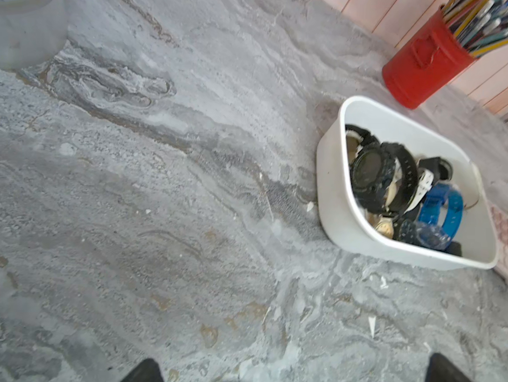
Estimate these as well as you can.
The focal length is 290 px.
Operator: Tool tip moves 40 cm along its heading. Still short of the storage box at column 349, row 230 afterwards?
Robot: no
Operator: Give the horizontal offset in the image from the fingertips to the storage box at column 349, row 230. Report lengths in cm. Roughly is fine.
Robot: right: 5 cm
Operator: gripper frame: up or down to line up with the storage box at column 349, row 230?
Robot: down
